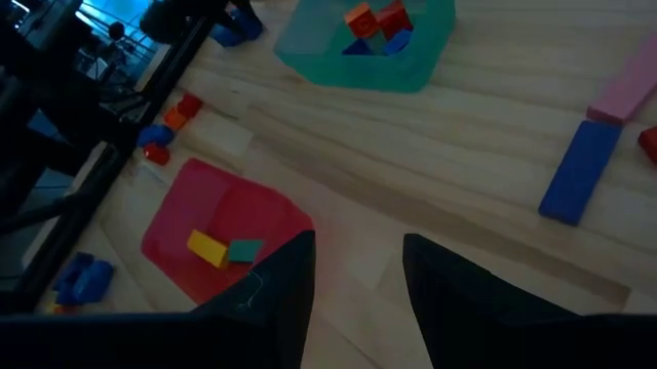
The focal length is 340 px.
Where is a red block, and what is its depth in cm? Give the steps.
Position in the image: (156, 153)
Opposite edges: (144, 149), (169, 159)
Apparent span = √((169 - 144)² + (159 - 149)²) = 27 px
Real span ≈ 4.2 cm
Depth = focal length · real span / apparent span = 340 · 4.2 / 27 = 52.9 cm
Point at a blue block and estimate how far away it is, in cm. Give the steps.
Position in the image: (585, 160)
Opposite edges: (556, 219), (603, 123)
Apparent span = √((603 - 556)² + (219 - 123)²) = 107 px
Real span ≈ 7.9 cm
Depth = focal length · real span / apparent span = 340 · 7.9 / 107 = 25.1 cm
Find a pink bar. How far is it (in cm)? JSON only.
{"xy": [614, 108], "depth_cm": 24.1}
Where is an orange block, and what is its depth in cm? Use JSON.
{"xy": [359, 18], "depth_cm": 39.7}
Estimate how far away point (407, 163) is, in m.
0.327
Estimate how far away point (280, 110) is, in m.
0.460
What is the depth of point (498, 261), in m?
0.254
